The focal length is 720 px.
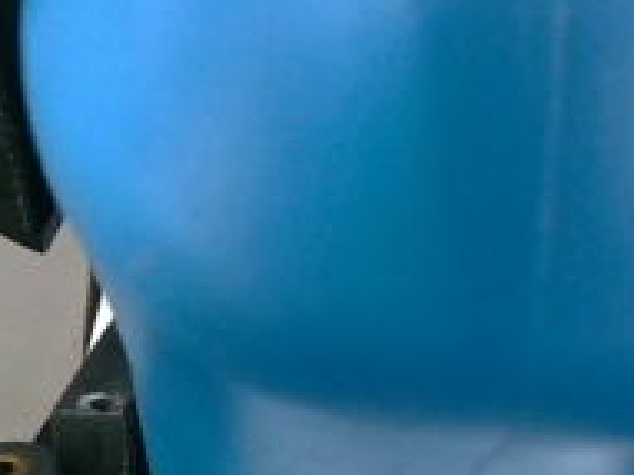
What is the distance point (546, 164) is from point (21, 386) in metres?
1.114

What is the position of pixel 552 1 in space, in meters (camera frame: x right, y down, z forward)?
(0.012, -0.012, 0.040)

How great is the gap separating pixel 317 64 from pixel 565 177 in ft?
0.050

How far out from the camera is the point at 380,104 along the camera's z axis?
41mm

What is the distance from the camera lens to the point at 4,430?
982 mm

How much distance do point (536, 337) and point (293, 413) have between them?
1.7cm

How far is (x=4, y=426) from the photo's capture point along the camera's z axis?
0.987 metres

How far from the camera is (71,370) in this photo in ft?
3.485

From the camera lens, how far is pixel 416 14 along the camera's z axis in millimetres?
40

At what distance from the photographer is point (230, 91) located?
42 millimetres

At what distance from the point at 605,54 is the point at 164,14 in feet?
0.081

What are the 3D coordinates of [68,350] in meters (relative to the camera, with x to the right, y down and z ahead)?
(-0.384, 0.174, 1.087)

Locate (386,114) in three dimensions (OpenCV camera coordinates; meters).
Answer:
(0.004, -0.007, 0.041)

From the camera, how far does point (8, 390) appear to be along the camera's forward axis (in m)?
1.028

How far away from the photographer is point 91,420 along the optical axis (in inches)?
3.00

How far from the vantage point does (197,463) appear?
59mm
